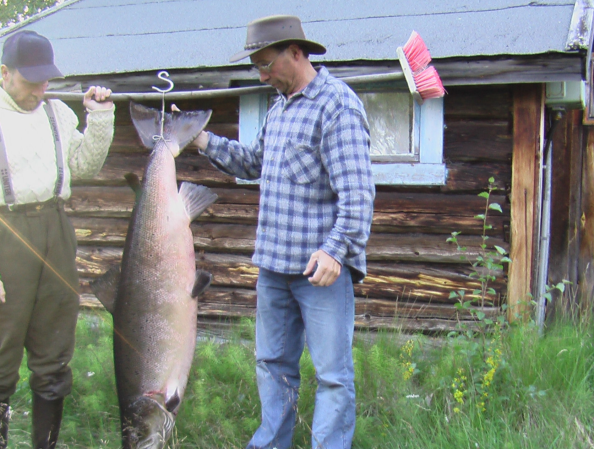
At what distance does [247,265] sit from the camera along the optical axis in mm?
5838

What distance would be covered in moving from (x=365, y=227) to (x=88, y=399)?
222cm

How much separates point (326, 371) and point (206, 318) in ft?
10.5

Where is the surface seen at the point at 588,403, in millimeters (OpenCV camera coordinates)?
(1660, 1021, 3785)

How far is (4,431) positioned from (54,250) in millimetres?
939

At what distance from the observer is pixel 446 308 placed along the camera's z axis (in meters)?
5.43

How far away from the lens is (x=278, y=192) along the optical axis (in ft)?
9.98

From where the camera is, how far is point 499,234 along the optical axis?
5351mm

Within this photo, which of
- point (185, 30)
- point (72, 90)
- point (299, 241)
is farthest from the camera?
point (185, 30)

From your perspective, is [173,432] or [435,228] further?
[435,228]

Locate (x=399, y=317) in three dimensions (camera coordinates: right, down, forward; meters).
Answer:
(0.86, 0.78, 5.50)

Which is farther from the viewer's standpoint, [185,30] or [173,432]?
[185,30]

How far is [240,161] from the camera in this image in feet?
11.2

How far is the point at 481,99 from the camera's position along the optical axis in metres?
5.36

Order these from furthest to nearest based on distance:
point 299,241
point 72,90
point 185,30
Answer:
point 185,30 → point 72,90 → point 299,241

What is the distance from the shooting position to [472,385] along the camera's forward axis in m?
3.72

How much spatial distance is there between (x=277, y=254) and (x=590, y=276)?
178 inches

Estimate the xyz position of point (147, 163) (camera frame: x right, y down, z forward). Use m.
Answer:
(-0.71, -0.29, 3.11)

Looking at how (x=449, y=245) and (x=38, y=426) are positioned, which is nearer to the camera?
(x=38, y=426)

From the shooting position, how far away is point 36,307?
10.2ft

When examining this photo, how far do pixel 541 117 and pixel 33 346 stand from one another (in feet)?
13.3

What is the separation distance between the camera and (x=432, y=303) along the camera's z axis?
18.0 feet

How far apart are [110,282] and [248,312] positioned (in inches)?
104
